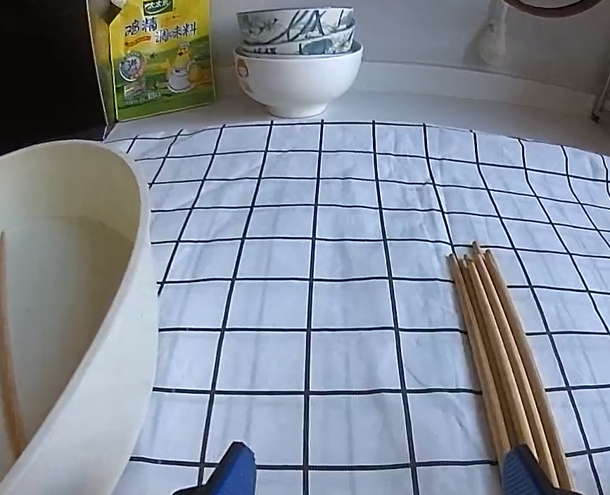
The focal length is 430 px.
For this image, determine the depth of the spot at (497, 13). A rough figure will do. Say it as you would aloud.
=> forty-six centimetres
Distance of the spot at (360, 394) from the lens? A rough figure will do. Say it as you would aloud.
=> twenty centimetres
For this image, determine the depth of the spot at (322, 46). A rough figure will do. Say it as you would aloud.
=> thirty-eight centimetres
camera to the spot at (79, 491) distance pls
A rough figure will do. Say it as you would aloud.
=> twelve centimetres
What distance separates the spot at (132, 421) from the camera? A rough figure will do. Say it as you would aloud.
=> sixteen centimetres
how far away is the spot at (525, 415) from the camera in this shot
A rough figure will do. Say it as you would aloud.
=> seventeen centimetres
